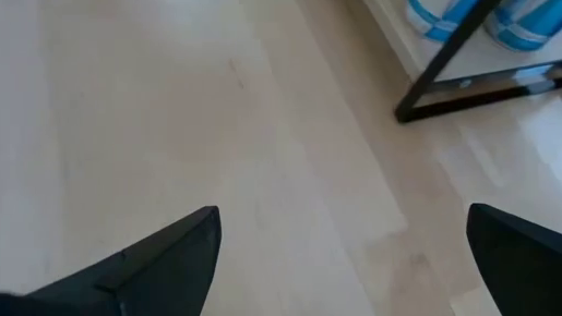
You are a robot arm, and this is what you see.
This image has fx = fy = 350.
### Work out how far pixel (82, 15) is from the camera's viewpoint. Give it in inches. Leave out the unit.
10.3

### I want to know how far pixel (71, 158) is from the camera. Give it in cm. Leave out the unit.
21.0

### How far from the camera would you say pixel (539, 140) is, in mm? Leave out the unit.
277

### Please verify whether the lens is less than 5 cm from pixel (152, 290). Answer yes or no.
No

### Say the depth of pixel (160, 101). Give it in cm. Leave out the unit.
23.7

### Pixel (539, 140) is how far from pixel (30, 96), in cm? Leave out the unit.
36.8

